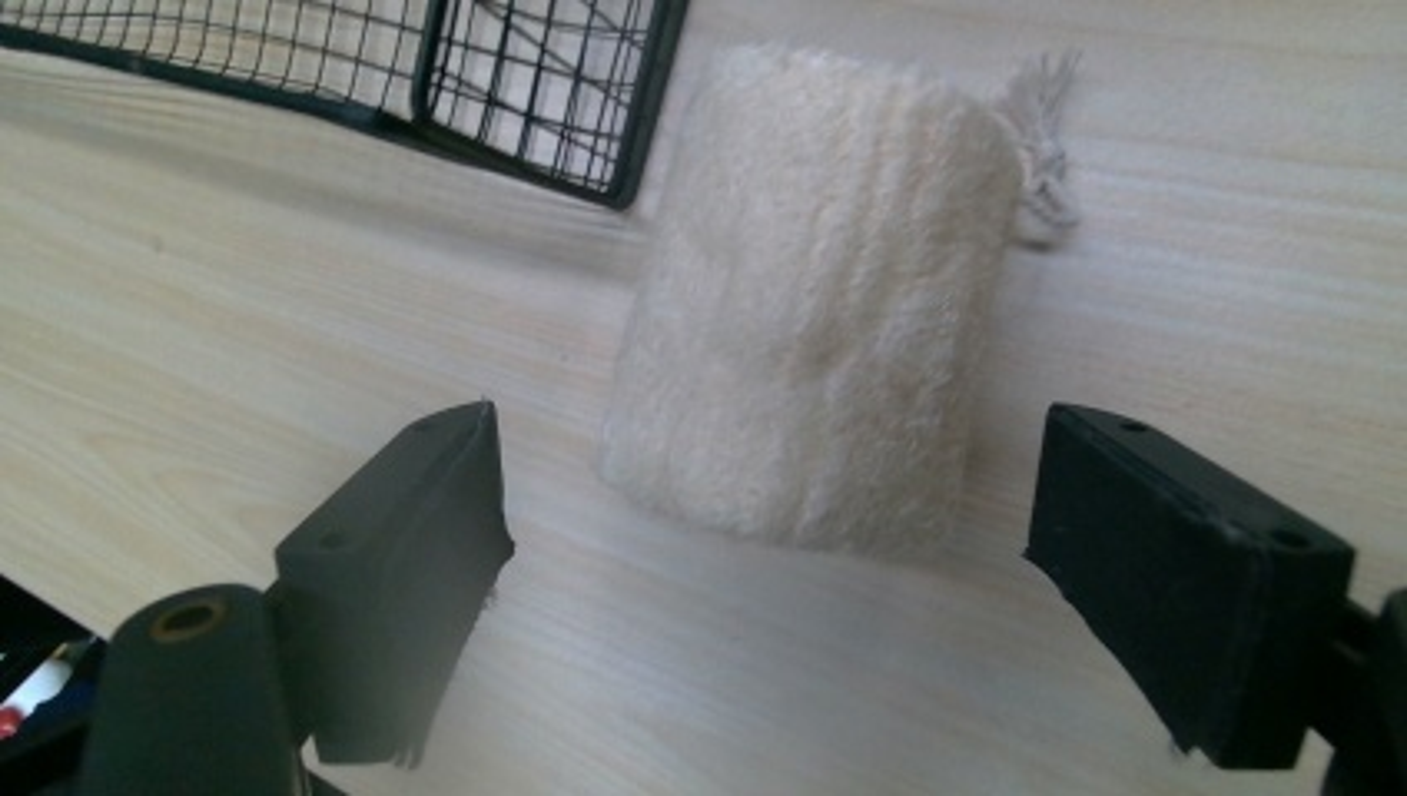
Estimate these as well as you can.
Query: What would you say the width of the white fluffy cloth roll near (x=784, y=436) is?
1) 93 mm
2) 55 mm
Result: 2
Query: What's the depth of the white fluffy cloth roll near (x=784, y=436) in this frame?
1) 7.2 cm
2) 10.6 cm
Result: 2
